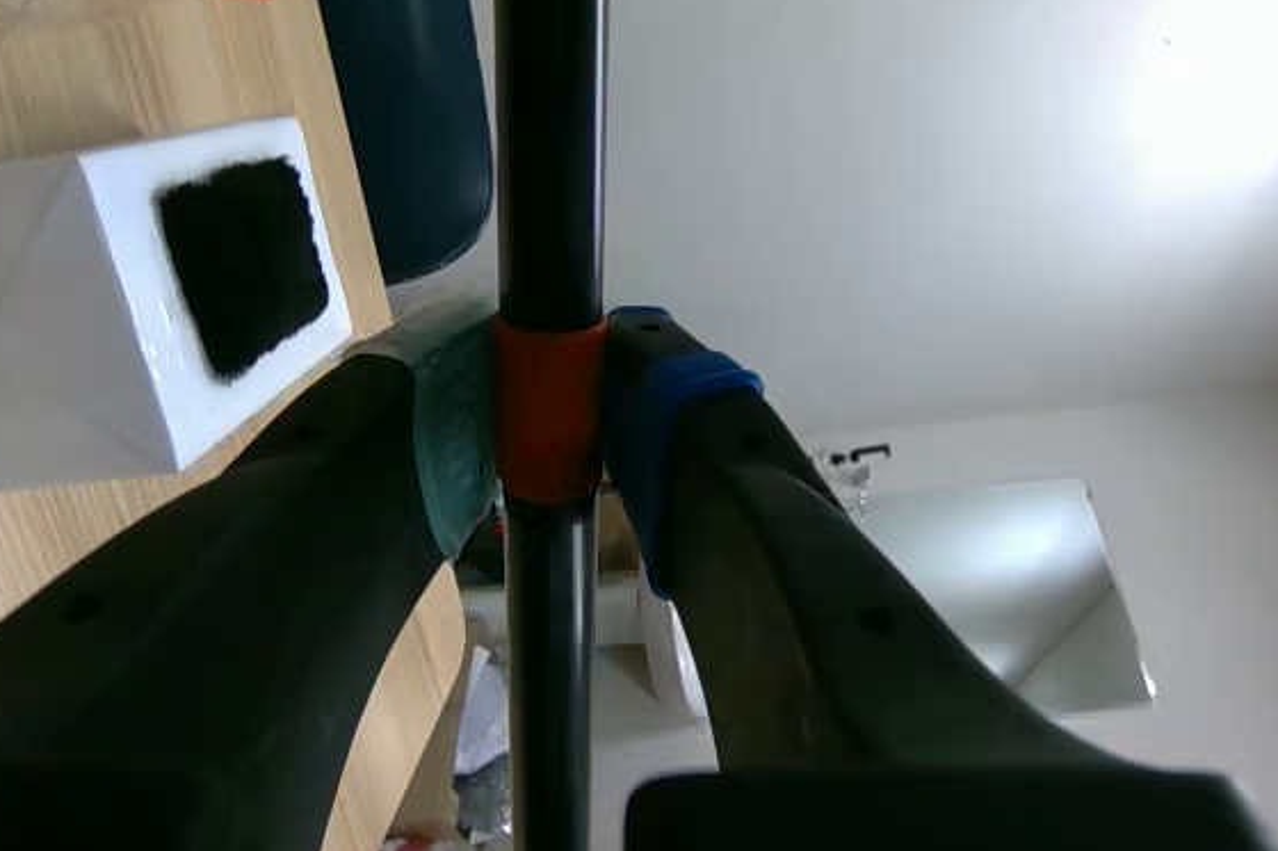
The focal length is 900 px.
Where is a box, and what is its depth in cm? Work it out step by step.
Location: (33, 258)
Opposite edges: (95, 151), (157, 471)
Size in the image = sqrt((157 - 95)^2 + (471 - 151)^2) = 326 px
Actual size ≈ 10.8 cm
Distance = focal length * actual size / size in the image = 900 * 10.8 / 326 = 29.8 cm
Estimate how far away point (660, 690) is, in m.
2.180
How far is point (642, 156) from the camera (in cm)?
171.8
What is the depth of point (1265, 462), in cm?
242.0
